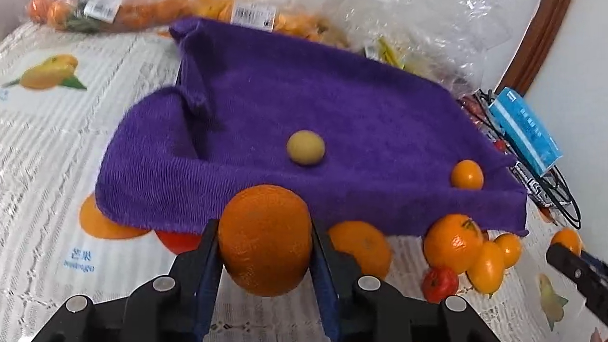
I need the width of the large orange at (265,225). I need it in centimetres.
~3.3 cm
What's the distance to the large orange at (265,225) from the camera position? I need it in centimetres.
~9.7 cm
What gripper opening do I need for the small olive-green round fruit at (306,147)? I need it in centimetres.
~2.6 cm
Checking: how far is the purple towel from my camera right now? I need it in centimetres.
~20.1 cm
